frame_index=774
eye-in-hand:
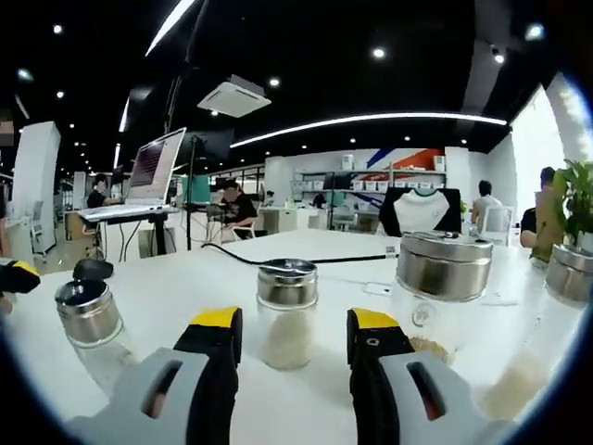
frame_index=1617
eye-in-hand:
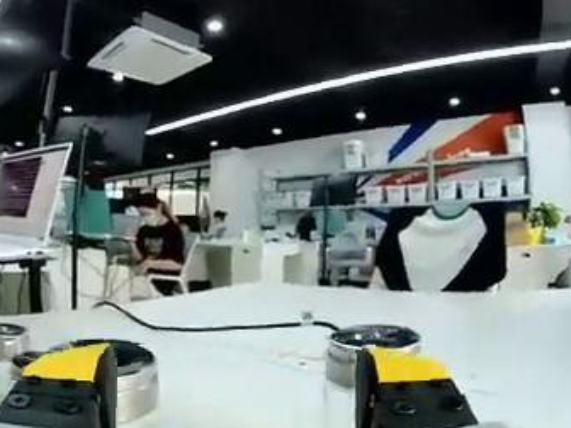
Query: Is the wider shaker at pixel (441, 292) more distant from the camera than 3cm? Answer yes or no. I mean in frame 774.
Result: Yes
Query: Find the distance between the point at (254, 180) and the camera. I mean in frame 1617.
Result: 588.0cm
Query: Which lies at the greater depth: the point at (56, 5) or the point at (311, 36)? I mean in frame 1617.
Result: The point at (311, 36)
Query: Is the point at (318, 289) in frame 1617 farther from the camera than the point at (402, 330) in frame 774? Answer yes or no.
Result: Yes
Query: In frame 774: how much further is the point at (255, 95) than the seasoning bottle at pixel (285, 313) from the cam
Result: 235.4cm
